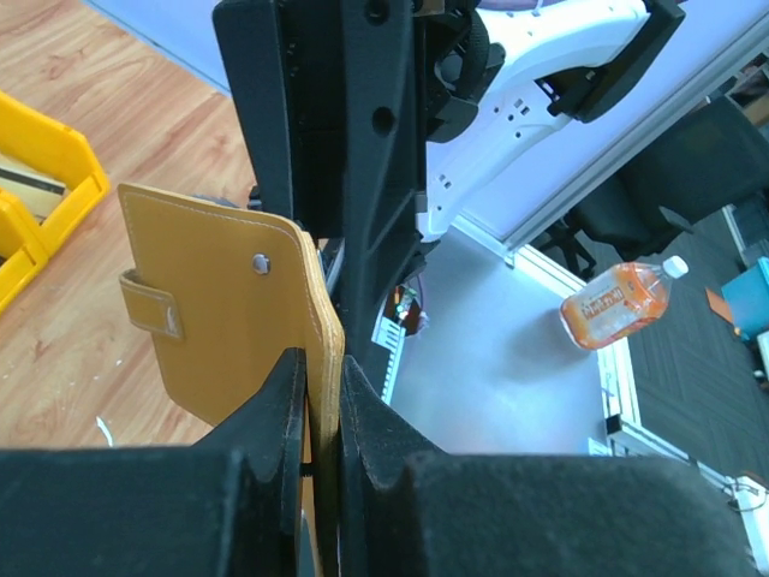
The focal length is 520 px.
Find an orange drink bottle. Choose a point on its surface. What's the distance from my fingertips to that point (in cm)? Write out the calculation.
Where the fingertips would meet: at (325, 358), depth ≈ 14.9 cm
Orange drink bottle: at (620, 303), depth ≈ 81.8 cm
Ahead = object depth − fingertip depth = 81.8 − 14.9 = 66.9 cm
Right of the fingertips ≈ 46.5 cm
Down from the fingertips ≈ -0.3 cm
Straight-line distance = √(ahead² + right² + down²) = √(66.9² + 46.5² + (-0.3)²) = 81.5 cm
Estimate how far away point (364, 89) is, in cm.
16.1
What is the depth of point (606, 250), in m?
2.795
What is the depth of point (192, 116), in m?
0.755
